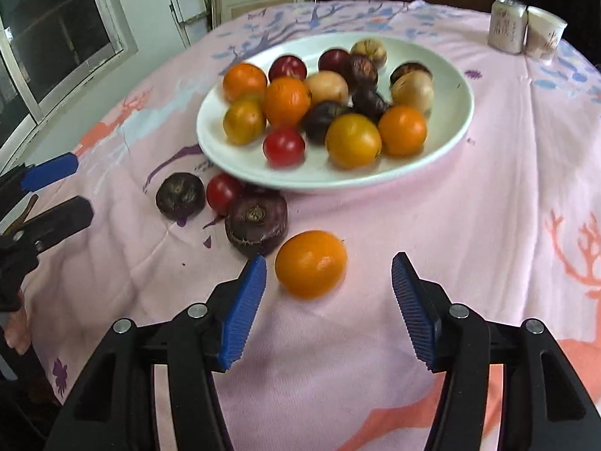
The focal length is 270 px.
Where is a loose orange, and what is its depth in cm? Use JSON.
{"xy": [311, 263], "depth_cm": 13.7}
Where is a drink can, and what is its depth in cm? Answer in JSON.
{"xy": [508, 24], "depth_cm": 30.4}
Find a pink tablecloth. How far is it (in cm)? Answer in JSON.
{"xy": [528, 198], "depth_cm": 16.8}
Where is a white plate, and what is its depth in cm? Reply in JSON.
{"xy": [455, 136], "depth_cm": 17.3}
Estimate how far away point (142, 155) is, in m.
0.262
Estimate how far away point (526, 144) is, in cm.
20.5
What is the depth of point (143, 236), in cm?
19.0
